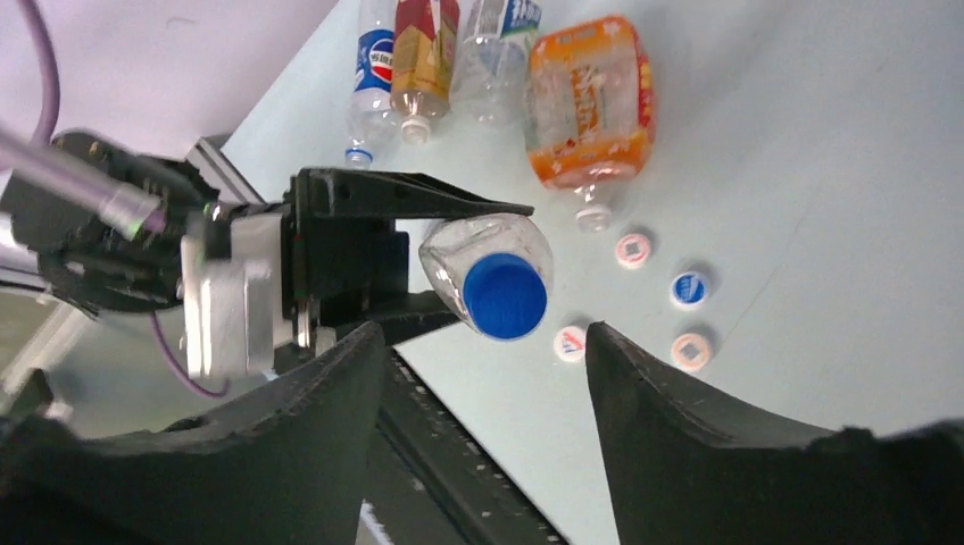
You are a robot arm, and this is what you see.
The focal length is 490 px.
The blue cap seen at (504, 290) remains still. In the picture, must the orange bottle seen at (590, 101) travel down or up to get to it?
down
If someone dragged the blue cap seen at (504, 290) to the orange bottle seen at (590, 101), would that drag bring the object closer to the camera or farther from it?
farther
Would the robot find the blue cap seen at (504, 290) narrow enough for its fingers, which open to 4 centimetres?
Yes.
